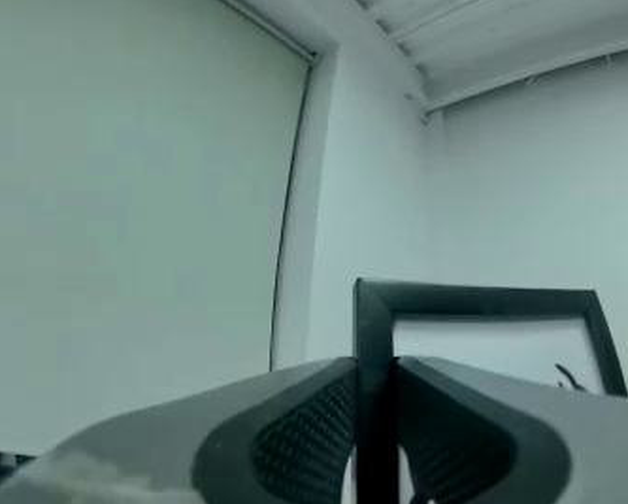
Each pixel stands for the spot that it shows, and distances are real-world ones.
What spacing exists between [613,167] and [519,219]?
0.660 m

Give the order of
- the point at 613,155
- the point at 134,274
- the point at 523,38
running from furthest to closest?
the point at 523,38 > the point at 613,155 > the point at 134,274

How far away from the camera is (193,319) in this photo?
1.020 m

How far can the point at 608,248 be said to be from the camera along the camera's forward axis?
1042 millimetres

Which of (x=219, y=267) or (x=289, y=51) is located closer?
(x=219, y=267)

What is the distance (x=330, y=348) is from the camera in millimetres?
1171

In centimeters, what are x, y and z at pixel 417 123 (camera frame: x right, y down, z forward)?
(76.1, -95.6, 188.1)

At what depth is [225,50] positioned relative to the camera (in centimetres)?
111.0

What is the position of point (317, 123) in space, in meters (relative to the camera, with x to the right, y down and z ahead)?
(0.006, -0.627, 1.308)

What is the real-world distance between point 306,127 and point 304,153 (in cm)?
16.3

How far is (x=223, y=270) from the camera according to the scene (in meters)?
1.109

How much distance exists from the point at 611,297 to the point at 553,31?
1.699m

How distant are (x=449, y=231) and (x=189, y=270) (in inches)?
62.02

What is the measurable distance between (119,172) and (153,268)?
33.9cm

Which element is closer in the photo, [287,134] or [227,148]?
[227,148]

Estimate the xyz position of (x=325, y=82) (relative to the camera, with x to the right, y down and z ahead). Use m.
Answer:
(0.037, -0.898, 1.348)

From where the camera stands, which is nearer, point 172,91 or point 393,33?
point 172,91

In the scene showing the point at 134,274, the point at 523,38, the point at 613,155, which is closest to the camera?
the point at 134,274

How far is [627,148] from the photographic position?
0.954m

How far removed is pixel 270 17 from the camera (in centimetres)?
122.0

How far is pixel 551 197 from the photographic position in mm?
1300

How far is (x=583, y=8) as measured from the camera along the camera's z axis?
83.6cm

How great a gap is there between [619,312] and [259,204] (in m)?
1.883
